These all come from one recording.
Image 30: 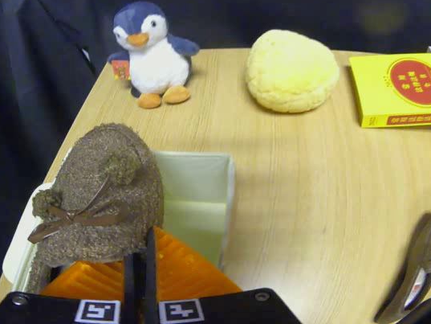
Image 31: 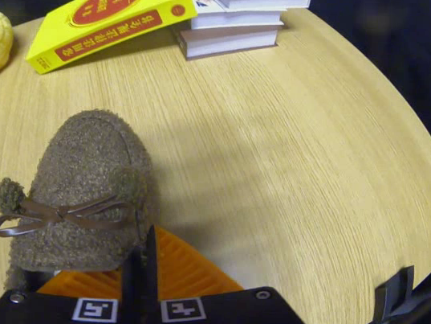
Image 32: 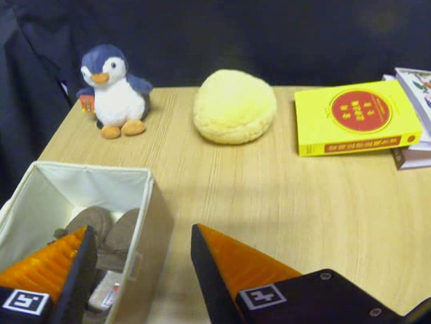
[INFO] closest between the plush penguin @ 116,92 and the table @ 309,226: The table.
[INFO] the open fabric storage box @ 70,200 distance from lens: 0.389 metres.
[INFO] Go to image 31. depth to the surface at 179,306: 0.076 metres.
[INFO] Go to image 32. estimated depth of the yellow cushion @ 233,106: 0.459 metres.
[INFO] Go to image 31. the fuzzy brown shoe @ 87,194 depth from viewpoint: 0.126 metres.
